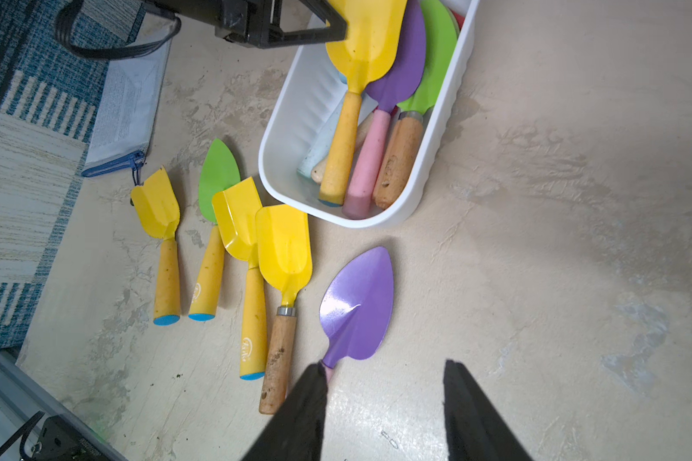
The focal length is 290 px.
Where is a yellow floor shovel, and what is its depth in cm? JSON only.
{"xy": [153, 198], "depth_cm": 40.4}
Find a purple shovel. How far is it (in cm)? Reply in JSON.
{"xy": [357, 302], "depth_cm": 28.5}
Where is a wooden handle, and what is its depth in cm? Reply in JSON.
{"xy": [280, 356], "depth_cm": 28.1}
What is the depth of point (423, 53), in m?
0.276
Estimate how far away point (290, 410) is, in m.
0.073
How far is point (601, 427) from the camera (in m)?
0.205
